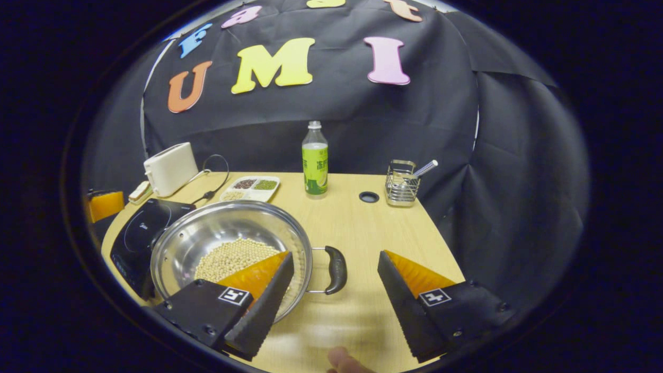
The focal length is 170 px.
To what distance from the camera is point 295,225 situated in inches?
9.73

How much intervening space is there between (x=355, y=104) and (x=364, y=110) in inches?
1.84

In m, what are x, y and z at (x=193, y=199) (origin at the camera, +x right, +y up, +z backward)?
(-0.454, -0.045, -0.424)

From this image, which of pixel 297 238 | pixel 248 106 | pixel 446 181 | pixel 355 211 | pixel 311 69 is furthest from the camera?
pixel 446 181

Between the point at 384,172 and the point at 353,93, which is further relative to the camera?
the point at 384,172

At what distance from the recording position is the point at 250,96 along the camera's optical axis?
0.57 metres

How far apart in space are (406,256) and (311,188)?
0.951ft

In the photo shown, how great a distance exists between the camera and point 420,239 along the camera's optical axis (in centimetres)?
30.7

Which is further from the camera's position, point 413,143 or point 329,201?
point 413,143

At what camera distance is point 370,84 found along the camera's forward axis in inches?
21.27

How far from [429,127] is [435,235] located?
21.06 inches

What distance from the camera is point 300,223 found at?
0.37 metres

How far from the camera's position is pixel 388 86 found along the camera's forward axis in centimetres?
53.7

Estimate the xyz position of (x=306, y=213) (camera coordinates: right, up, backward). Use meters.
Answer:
(-0.060, -0.073, -0.397)

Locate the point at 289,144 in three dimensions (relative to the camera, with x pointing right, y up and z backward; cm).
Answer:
(-17.3, 19.5, -67.0)

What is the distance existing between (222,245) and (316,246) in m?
0.19

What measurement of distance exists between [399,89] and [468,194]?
641mm

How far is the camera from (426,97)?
53.8 centimetres

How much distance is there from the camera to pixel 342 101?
58.3cm

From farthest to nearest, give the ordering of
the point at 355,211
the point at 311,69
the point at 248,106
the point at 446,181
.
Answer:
the point at 446,181
the point at 248,106
the point at 311,69
the point at 355,211

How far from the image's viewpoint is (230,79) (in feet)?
1.68

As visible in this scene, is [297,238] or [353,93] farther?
[353,93]

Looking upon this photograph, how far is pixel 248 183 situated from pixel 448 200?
3.055 feet
